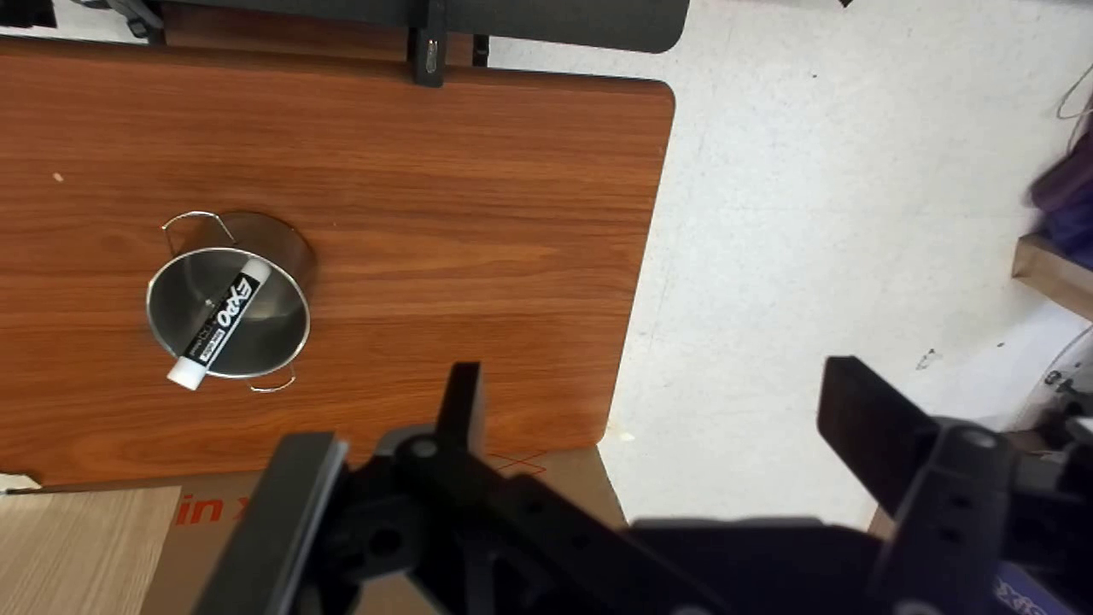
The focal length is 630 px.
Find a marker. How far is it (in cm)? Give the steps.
Pixel: (210, 340)
Endpoints: (180, 384), (262, 260)
Span in pixels = √((262 − 180)² + (384 − 260)²) = 149 px
Real span ≈ 8.9 cm
Distance from the camera = focal length × real span ÷ span in pixels = 630 × 8.9 ÷ 149 = 37.6 cm
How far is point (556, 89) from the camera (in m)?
0.41
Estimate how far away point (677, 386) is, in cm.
155.8
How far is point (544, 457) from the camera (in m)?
0.59
